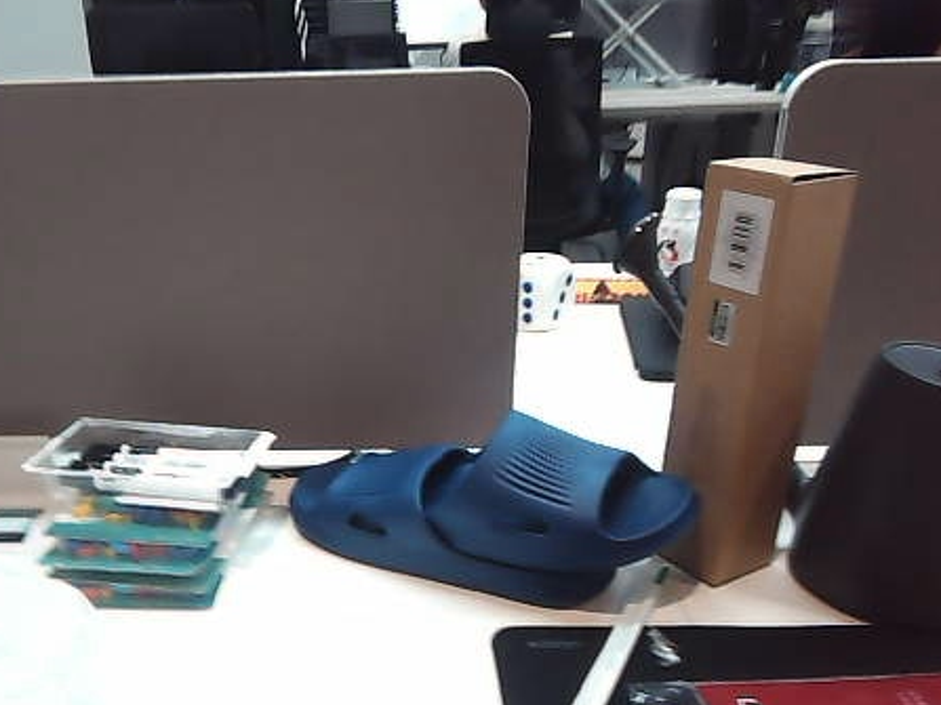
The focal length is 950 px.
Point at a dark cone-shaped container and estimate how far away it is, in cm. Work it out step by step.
Position in the image: (916, 485)
Endpoints: (902, 341), (902, 628)
Size in the image = 628 - 341 = 287 px
Actual size ≈ 19.4 cm
Depth = focal length · actual size / size in the image = 950 · 19.4 / 287 = 64.2 cm
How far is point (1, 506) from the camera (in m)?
0.868
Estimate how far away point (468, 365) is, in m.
0.845
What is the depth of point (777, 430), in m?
0.675
